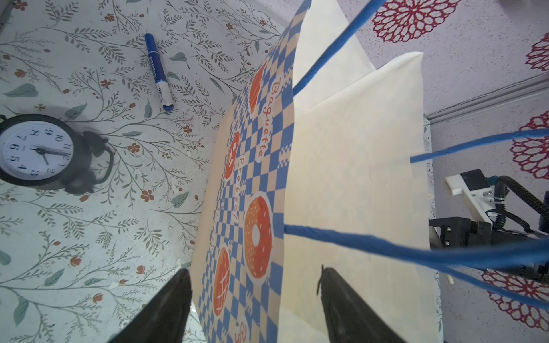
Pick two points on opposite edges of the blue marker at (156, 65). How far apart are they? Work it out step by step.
Physical span: about 13.4 cm
Endpoints: (147, 33), (169, 111)
Span in the image = sqrt((169 - 147)^2 + (111 - 33)^2) = 81 px
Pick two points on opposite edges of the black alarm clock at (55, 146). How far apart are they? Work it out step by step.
Physical span: about 8.4 cm
Endpoints: (49, 189), (59, 120)
Span in the image = sqrt((59 - 49)^2 + (189 - 120)^2) = 70 px
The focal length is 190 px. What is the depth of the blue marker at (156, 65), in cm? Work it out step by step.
Distance = focal length * physical span / span in the image = 190 * 13.4 / 81 = 31.4 cm
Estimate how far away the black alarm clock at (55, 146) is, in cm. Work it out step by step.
Distance = focal length * physical span / span in the image = 190 * 8.4 / 70 = 22.8 cm
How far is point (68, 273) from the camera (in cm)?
25.8
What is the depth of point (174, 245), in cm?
31.6
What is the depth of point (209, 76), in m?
0.387
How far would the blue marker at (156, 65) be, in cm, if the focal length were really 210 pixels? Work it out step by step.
Distance = focal length * physical span / span in the image = 210 * 13.4 / 81 = 34.7 cm
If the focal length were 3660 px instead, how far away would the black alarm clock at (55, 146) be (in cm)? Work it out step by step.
Distance = focal length * physical span / span in the image = 3660 * 8.4 / 70 = 439.2 cm
